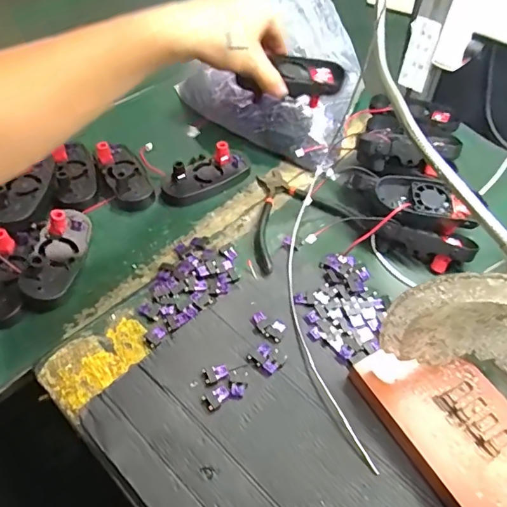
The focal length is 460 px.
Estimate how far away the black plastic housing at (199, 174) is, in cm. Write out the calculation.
Opposite edges: (160, 197), (244, 157)
True size ~ 11.0 cm
Size in the image = sqrt((244 - 160)**2 + (197 - 157)**2) = 93 px
Distance = focal length * true size / size in the image = 460 * 11.0 / 93 = 54.4 cm
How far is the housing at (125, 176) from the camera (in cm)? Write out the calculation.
Opposite edges: (106, 141), (139, 210)
True size ~ 9.1 cm
Size in the image = sqrt((139 - 106)**2 + (210 - 141)**2) = 76 px
Distance = focal length * true size / size in the image = 460 * 9.1 / 76 = 55.1 cm
